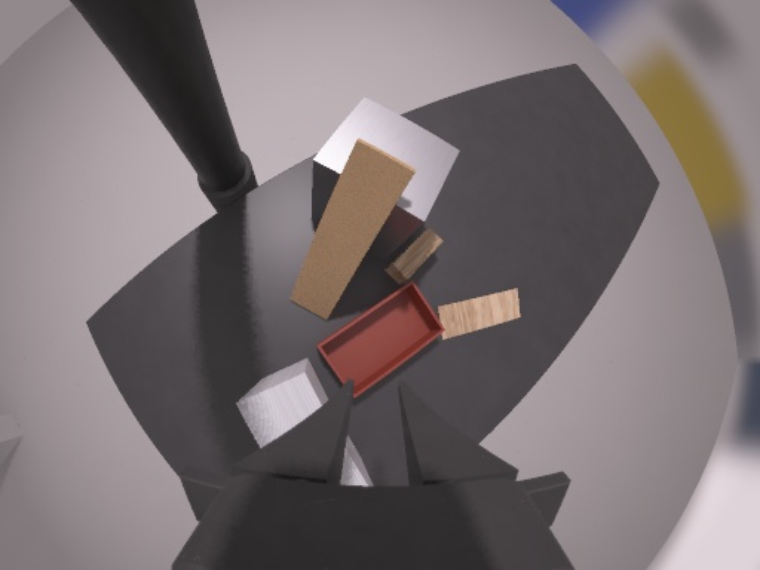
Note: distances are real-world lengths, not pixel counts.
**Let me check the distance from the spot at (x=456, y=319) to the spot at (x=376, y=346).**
13.3 cm

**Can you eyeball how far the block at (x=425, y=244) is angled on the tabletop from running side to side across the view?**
46°

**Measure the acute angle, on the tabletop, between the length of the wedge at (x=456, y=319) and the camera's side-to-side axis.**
12°

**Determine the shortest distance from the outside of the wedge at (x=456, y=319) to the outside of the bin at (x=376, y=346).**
1.1 cm

